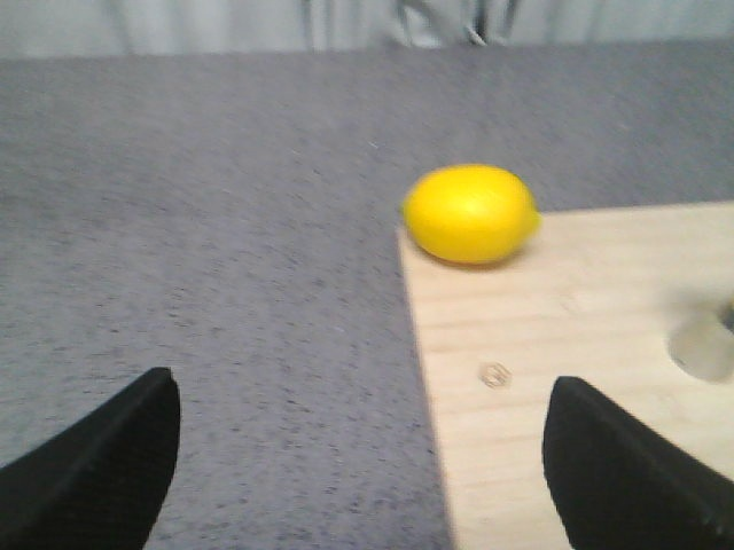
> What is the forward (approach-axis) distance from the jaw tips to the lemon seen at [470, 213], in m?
0.239
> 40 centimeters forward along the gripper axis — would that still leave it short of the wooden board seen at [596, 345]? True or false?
false
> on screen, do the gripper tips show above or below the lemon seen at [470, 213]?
below
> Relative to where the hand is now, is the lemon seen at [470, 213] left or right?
right
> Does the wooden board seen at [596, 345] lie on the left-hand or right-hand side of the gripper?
right
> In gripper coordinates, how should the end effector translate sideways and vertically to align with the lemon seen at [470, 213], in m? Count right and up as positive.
0.068, -0.029
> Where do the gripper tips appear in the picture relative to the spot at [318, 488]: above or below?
above
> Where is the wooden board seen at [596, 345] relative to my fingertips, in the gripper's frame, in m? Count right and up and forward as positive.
0.144, -0.104, 0.208
